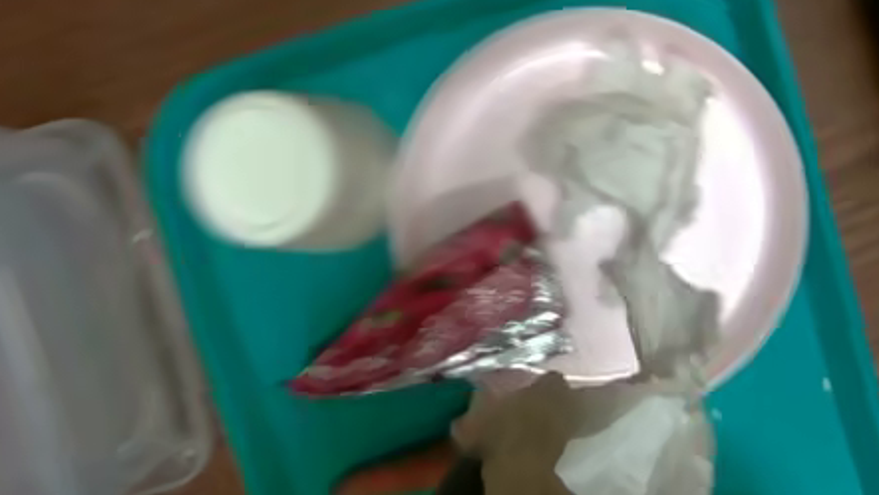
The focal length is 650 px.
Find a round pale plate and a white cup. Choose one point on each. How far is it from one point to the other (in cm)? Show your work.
Round pale plate: pixel (748, 181), depth ≈ 29.6 cm
White cup: pixel (271, 171), depth ≈ 23.2 cm
Difference across the image ≈ 19.6 cm
Depth difference = 29.6 - 23.2 = 6.4 cm
Distance = √(difference across the image² + depth difference²) = √(19.6² + 6.4²) = 20.6 cm
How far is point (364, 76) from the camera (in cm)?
31.3
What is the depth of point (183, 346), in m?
0.319
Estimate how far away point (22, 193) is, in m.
0.318
